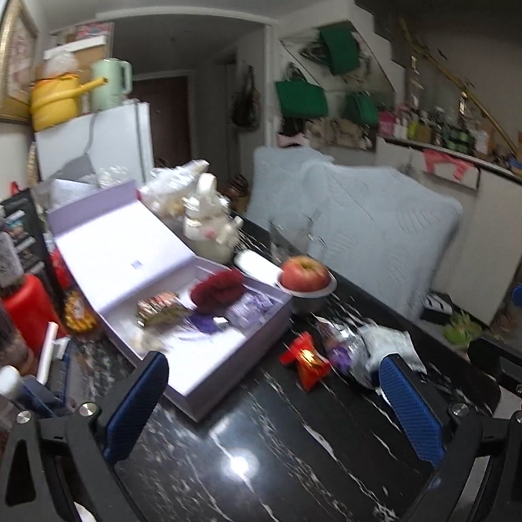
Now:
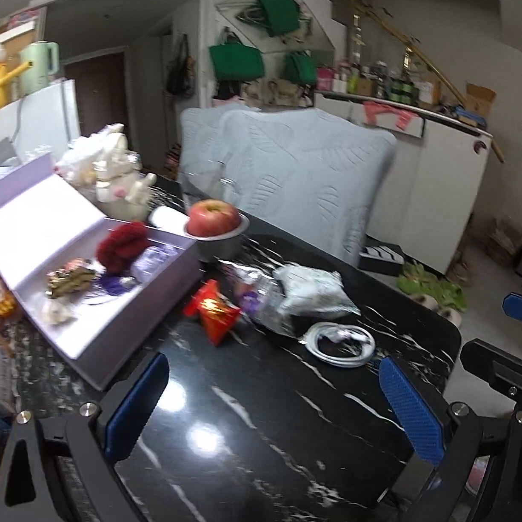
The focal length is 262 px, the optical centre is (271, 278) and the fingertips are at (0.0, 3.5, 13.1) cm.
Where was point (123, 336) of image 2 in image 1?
[226, 377]
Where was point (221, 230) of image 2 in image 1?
[313, 287]
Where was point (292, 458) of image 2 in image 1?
[364, 485]
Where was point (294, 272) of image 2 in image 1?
[377, 333]
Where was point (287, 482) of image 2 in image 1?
[359, 503]
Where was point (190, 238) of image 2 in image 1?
[286, 292]
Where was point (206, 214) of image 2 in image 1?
[301, 271]
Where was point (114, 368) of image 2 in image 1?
[209, 401]
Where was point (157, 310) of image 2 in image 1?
[254, 355]
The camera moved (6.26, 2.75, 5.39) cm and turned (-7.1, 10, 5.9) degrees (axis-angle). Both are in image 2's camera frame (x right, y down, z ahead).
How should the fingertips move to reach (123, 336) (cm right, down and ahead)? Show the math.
Same point in image 1: (226, 377)
Lens distortion: too large to triangulate
Depth ≈ 24.6 cm
Right of the camera ≈ -16.0 cm
Down from the camera ≈ 6.3 cm
From the fingertips = (right, down, depth) - fingertips = (-16.0, 6.3, 24.6) - (0.0, 3.5, 13.1) = (-16.0, 2.8, 11.5) cm
Between the fingers? no
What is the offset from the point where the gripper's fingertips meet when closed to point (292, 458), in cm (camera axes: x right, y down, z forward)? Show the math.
Same point in image 1: (364, 485)
Lens distortion: too large to triangulate
Depth ≈ 18.6 cm
Right of the camera ≈ 1.8 cm
Down from the camera ≈ 15.5 cm
From the fingertips = (right, down, depth) - fingertips = (1.8, 15.5, 18.6) - (0.0, 3.5, 13.1) = (1.8, 12.0, 5.5) cm
Between the fingers? no
